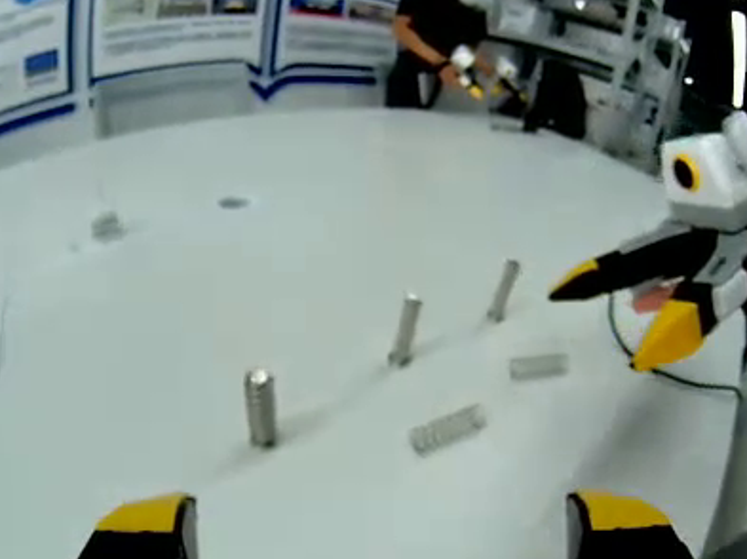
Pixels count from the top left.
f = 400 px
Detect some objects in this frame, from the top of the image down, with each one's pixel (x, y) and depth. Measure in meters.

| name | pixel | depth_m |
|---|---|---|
| white storage box | [523, 21] | 2.021 |
| metal bolt | [512, 269] | 0.326 |
| metal bolt | [402, 352] | 0.290 |
| metal spring | [544, 366] | 0.301 |
| metal bolt | [257, 385] | 0.193 |
| metal spring | [460, 424] | 0.249 |

